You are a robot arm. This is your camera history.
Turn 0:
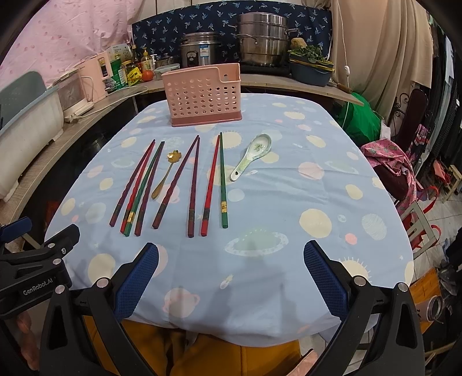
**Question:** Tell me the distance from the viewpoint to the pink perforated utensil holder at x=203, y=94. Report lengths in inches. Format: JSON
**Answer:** {"answer_in": 14.5}

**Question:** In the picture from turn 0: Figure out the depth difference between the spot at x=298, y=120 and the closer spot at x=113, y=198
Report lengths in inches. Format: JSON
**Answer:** {"answer_in": 6.5}

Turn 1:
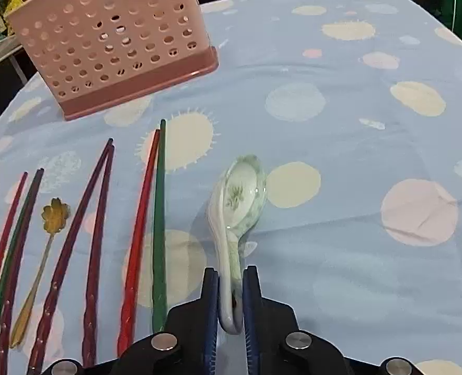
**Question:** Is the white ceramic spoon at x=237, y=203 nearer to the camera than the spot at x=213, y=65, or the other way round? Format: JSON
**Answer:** {"answer": "white ceramic spoon at x=237, y=203"}

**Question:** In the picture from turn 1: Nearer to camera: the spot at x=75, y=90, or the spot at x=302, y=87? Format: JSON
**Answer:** {"answer": "spot at x=302, y=87"}

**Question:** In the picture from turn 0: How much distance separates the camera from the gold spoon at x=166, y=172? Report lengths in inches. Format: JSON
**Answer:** {"answer_in": 11.8}

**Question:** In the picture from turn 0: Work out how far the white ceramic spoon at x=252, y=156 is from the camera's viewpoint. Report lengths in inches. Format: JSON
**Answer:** {"answer_in": 12.5}

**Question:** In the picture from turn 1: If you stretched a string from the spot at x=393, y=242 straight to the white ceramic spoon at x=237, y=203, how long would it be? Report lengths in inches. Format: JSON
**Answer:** {"answer_in": 3.3}

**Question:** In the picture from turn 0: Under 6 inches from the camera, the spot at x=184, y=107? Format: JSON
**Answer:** {"answer": false}

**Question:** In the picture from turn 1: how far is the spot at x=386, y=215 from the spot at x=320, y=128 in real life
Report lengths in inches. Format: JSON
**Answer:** {"answer_in": 3.3}

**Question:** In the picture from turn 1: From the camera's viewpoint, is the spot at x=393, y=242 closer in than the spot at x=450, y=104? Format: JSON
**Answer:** {"answer": true}

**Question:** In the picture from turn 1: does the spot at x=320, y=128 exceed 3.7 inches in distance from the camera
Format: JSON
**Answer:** {"answer": true}

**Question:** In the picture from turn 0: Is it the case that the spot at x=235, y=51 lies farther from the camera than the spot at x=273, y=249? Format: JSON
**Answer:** {"answer": true}

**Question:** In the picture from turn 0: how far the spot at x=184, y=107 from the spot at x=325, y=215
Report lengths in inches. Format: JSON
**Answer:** {"answer_in": 15.0}

